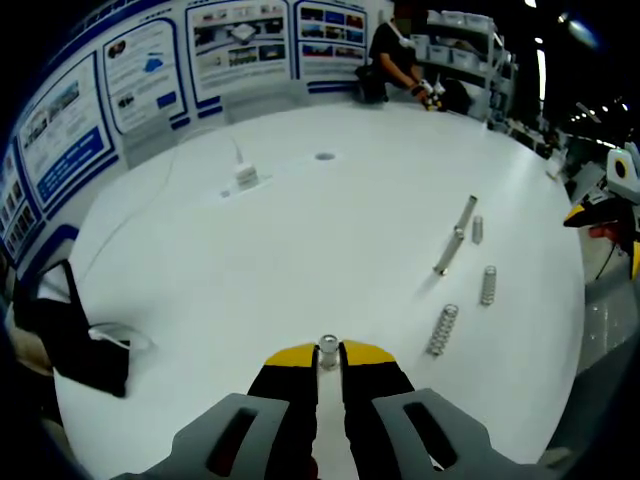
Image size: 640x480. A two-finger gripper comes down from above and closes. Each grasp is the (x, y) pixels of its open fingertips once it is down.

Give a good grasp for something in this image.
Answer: [[434, 241], [463, 270]]

